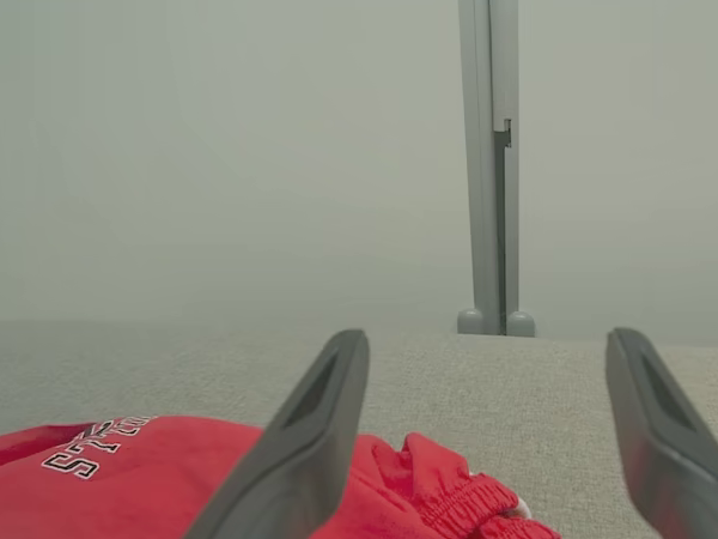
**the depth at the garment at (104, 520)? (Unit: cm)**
27.5cm

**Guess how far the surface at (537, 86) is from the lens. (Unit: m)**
0.699m

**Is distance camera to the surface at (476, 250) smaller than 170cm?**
Yep

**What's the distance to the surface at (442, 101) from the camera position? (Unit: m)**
0.752m

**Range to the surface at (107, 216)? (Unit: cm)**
100.7cm

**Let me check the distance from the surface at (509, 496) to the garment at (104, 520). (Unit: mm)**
175mm

